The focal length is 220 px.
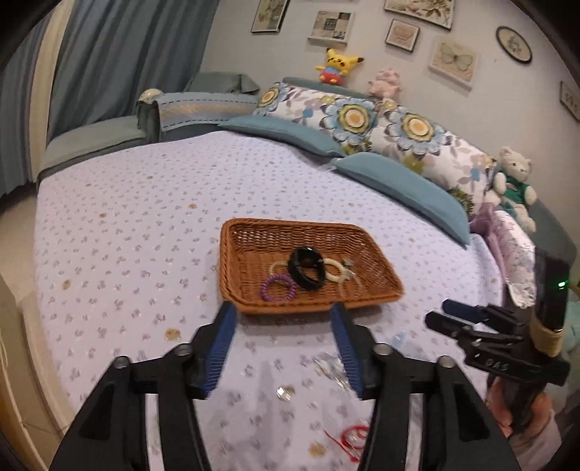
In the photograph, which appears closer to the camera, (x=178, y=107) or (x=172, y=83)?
(x=178, y=107)

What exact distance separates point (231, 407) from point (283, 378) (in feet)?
0.248

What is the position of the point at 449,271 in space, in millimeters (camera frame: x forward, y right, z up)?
(539, 494, -70)

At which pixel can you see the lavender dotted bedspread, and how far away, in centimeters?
(127,235), 36.0 centimeters

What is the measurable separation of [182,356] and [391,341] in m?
0.343

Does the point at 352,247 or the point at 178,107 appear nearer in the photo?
the point at 352,247

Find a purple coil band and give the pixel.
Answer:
[277,287]

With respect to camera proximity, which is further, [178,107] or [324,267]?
[178,107]

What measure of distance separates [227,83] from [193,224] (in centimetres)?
167.5

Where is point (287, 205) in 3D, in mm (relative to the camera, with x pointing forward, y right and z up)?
(586, 5, 112)

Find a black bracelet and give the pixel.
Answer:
(305, 268)

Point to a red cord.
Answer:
(349,436)

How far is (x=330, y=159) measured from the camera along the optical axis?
0.937m

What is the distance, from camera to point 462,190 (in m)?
0.747

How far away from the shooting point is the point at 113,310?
241 mm

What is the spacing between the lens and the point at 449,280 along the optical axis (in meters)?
0.511

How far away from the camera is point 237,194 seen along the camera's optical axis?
0.577 meters

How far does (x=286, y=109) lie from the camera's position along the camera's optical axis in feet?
3.512

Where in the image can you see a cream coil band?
(335, 270)

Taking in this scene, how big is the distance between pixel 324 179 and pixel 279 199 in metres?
0.285

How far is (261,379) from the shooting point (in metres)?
0.237

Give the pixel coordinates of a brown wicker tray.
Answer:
[235, 261]

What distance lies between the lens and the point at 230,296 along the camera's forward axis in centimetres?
26.2
